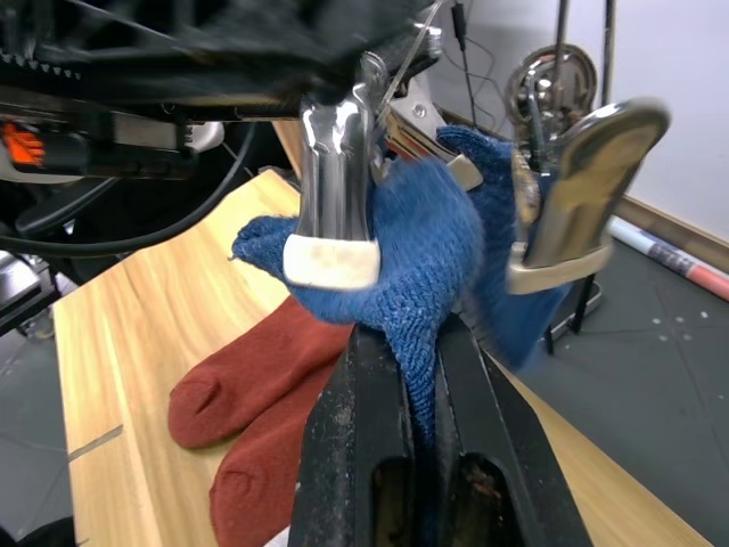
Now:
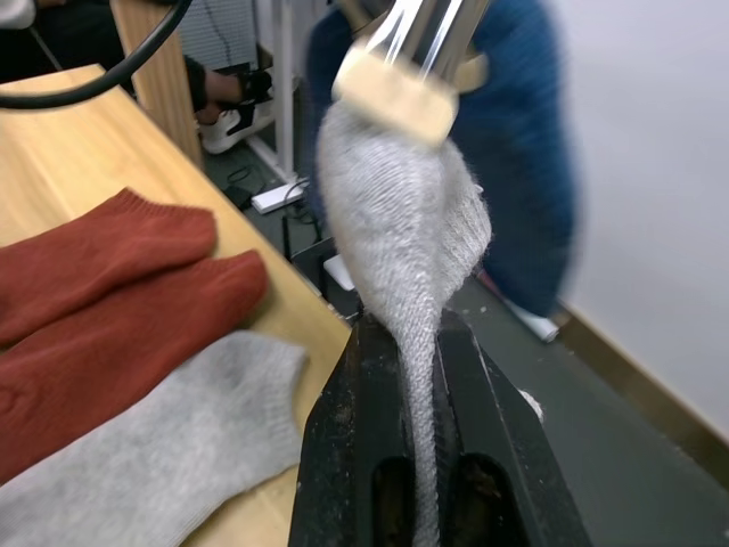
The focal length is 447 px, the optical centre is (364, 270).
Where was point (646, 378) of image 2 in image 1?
out of view
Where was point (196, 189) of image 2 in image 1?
hidden
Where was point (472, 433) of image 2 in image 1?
on the gripper
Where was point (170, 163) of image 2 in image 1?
hidden
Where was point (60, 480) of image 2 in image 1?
out of view
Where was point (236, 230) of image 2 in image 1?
hidden
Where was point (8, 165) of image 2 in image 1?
[221, 273]
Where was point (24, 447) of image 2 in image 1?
[261, 523]
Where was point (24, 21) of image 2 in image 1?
[219, 141]
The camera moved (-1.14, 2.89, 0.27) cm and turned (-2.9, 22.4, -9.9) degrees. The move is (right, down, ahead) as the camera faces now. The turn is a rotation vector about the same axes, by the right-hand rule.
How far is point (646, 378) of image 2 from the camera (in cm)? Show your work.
In image 1: out of view, so can't triangulate
Depth ≈ 98.4 cm
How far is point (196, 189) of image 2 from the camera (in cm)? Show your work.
In image 1: hidden, so can't triangulate
Depth ≈ 36.4 cm
